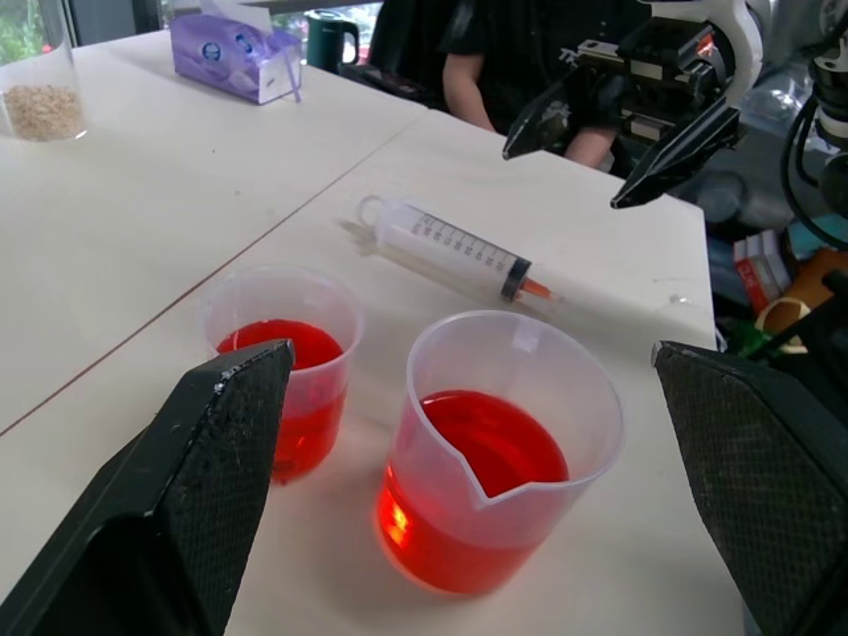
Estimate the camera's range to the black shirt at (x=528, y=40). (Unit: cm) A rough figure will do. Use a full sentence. The black shirt at (x=528, y=40) appears at a camera distance of 100 cm.
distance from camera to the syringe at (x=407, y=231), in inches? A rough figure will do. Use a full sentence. The syringe at (x=407, y=231) sits 17 in from the camera.
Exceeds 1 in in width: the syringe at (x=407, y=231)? yes
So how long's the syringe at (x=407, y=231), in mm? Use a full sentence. A ruler laid along the syringe at (x=407, y=231) would read about 195 mm.
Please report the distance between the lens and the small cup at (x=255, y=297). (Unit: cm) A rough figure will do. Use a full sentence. The depth of the small cup at (x=255, y=297) is 27 cm.
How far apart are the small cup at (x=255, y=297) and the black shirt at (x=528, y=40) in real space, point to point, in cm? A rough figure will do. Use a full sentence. The vector from the small cup at (x=255, y=297) to the black shirt at (x=528, y=40) has a length of 95 cm.
